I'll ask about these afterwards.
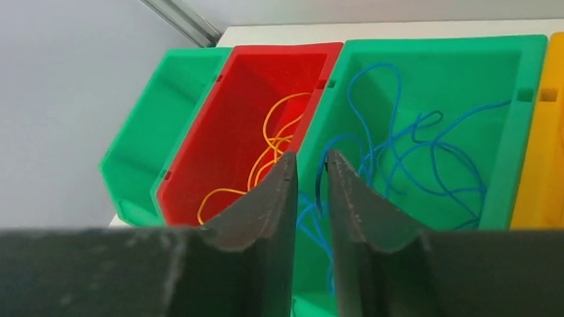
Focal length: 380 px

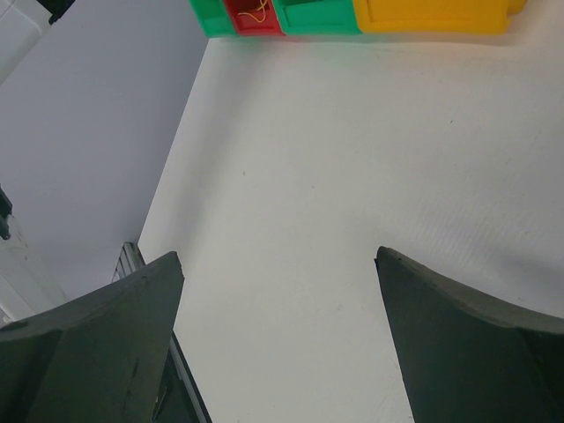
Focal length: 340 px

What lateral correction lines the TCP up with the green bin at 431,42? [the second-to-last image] 67 mm right
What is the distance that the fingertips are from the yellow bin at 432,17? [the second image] 205 mm
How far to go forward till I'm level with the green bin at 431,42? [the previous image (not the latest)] 86 mm
